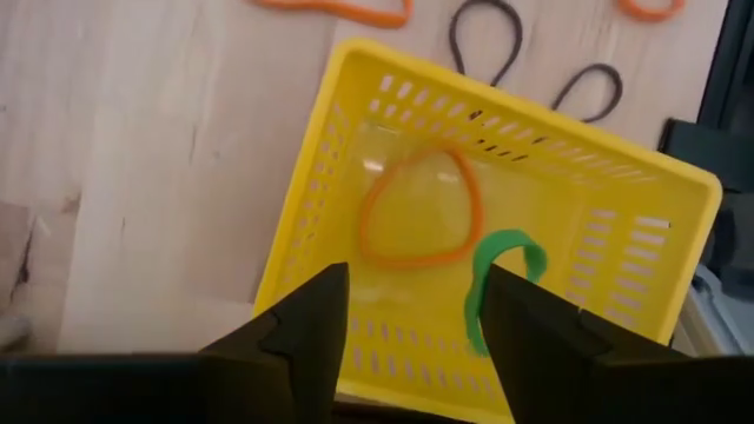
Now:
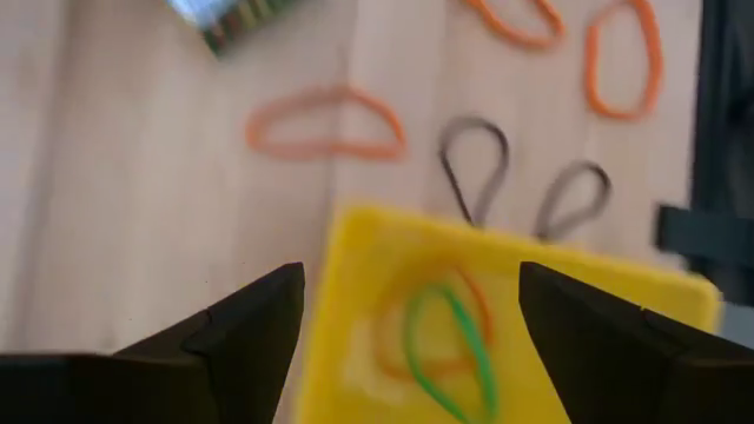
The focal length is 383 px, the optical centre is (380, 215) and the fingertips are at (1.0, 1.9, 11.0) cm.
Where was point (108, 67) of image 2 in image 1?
out of view
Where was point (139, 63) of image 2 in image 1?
out of view
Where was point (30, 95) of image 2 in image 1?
out of view
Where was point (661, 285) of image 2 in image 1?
[669, 173]
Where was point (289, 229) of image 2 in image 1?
[279, 90]
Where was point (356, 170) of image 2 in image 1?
[357, 32]
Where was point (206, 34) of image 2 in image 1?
out of view
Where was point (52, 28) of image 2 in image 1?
out of view
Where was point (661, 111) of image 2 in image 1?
[690, 15]
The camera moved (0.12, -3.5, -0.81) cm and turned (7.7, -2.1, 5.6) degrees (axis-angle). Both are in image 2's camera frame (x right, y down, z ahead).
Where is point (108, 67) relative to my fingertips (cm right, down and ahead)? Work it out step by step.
Same point in image 1: out of view, so can't triangulate
Depth ≈ 18.2 cm
Right of the camera ≈ -13.1 cm
Down from the camera ≈ -7.1 cm
Offset = (right, down, depth) - fingertips = (-13.1, -7.1, 18.2) - (1.0, 1.9, 11.0) = (-14.1, -9.0, 7.2) cm
Would the fingertips close on that exact spot? no
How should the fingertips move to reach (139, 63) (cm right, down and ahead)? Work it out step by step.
Same point in image 1: out of view, so can't triangulate
Depth ≈ 18.4 cm
Right of the camera ≈ -11.7 cm
Down from the camera ≈ -7.4 cm
Offset = (right, down, depth) - fingertips = (-11.7, -7.4, 18.4) - (1.0, 1.9, 11.0) = (-12.7, -9.3, 7.4) cm
Would the fingertips close on that exact spot? no
